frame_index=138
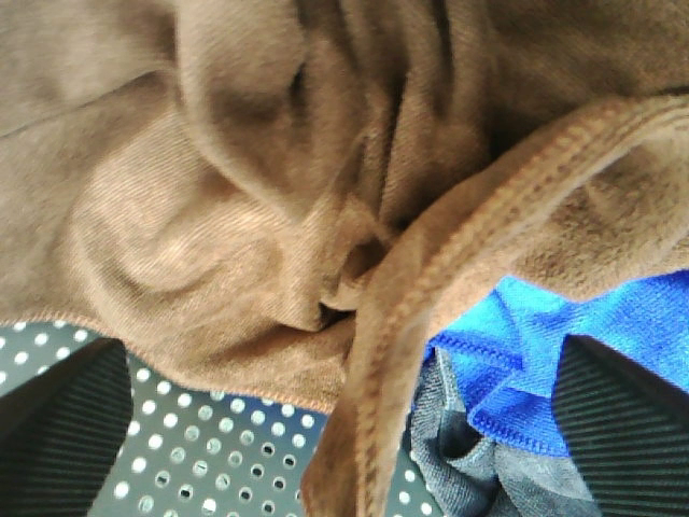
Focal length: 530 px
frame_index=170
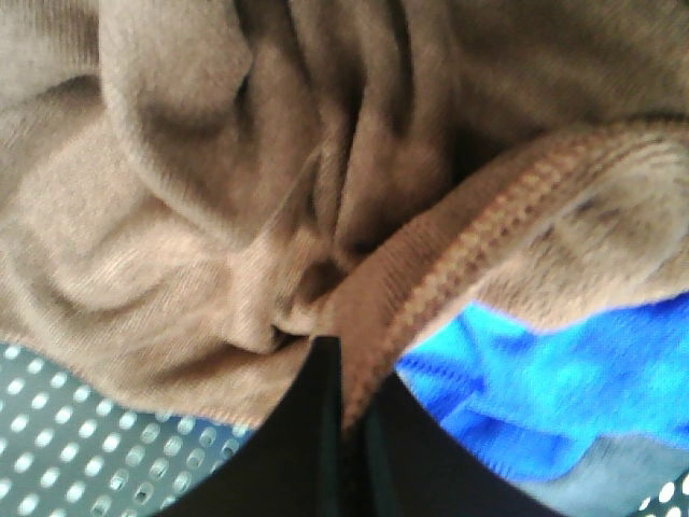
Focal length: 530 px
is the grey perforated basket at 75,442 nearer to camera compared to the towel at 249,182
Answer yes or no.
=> No
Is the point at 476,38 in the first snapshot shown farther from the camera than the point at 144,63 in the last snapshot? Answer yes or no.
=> Yes
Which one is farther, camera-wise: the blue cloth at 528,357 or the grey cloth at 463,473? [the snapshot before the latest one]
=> grey cloth
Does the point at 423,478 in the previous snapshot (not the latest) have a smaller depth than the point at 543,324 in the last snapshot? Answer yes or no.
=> No
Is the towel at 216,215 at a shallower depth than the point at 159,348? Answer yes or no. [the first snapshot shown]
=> Yes
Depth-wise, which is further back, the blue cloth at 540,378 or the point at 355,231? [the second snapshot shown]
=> blue cloth at 540,378
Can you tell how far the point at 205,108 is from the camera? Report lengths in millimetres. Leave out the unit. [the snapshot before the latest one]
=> 126
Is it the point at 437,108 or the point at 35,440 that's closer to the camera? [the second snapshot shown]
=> point at 437,108
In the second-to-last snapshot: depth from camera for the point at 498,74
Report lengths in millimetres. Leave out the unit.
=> 137
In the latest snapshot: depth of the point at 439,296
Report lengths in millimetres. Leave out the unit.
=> 97
